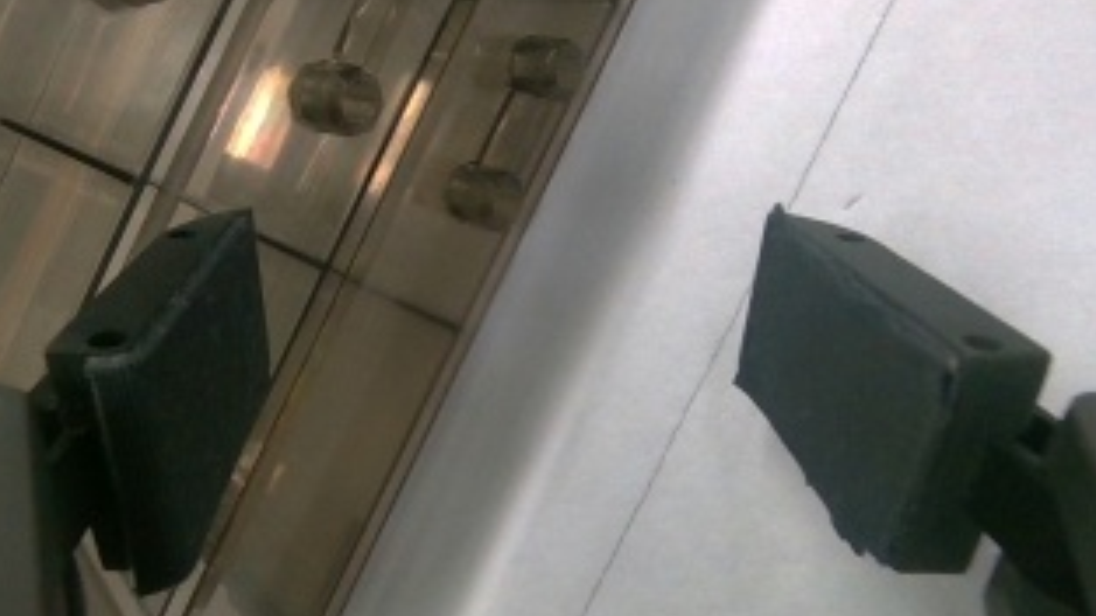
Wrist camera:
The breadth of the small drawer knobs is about 1.4 cm.
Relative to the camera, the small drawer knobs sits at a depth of 11.1 cm.
